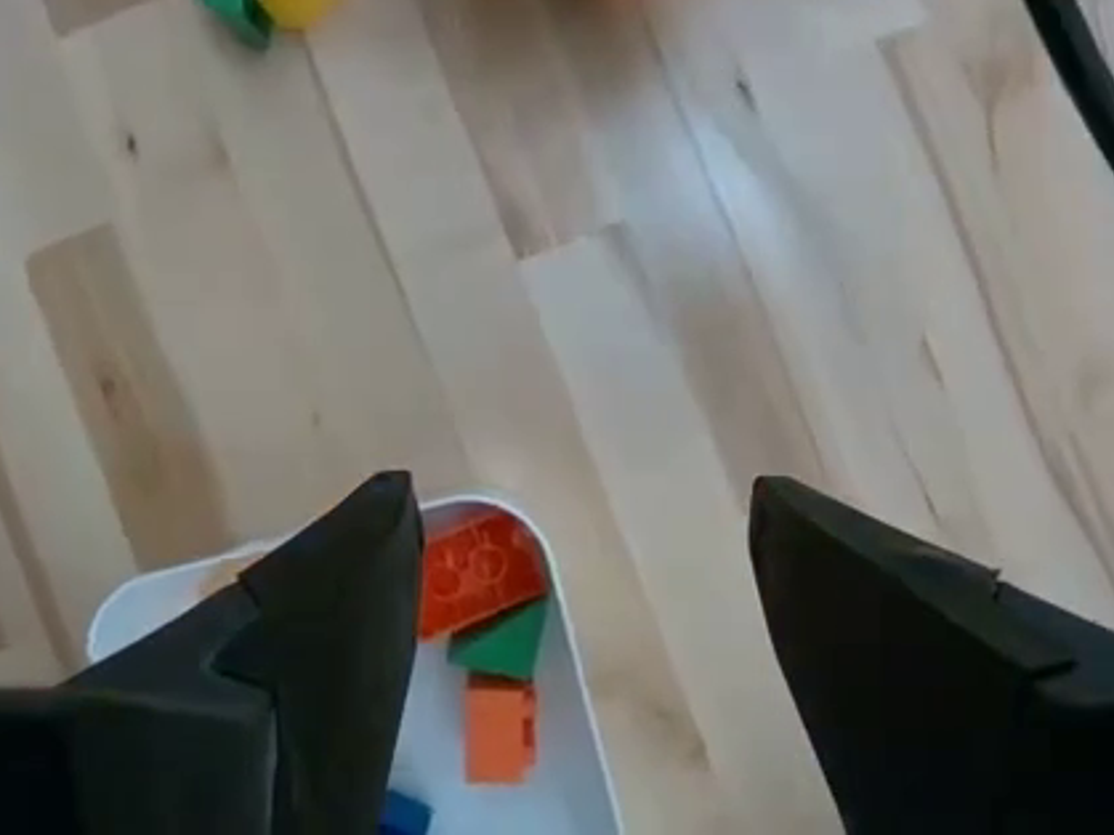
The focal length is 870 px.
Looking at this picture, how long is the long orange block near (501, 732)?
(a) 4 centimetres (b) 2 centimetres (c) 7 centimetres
(a) 4 centimetres
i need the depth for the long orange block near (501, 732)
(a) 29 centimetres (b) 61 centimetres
(a) 29 centimetres
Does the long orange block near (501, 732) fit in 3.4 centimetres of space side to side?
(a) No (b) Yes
(b) Yes
